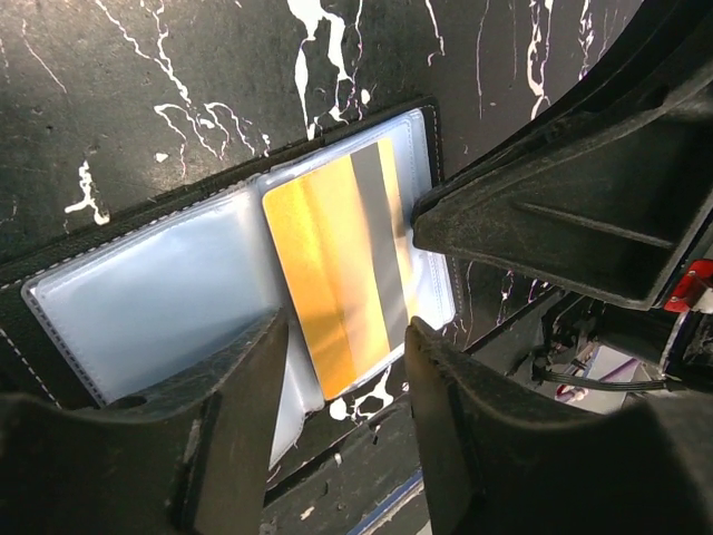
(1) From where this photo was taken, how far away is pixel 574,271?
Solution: That's 14.8 centimeters.
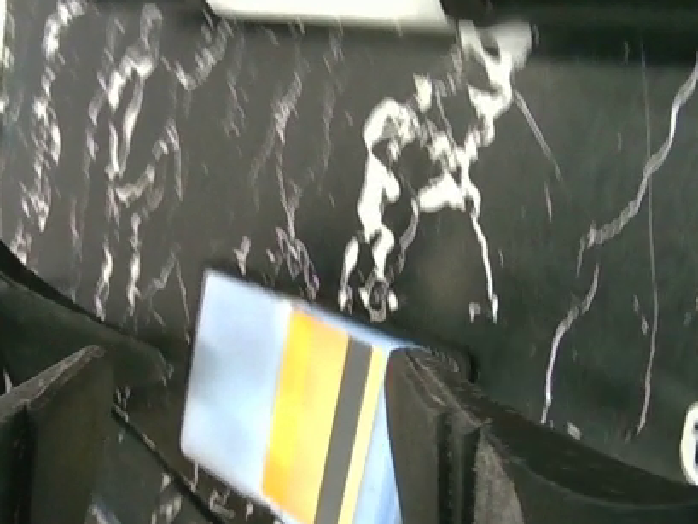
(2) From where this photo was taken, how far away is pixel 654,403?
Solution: That's 19.6 centimeters.
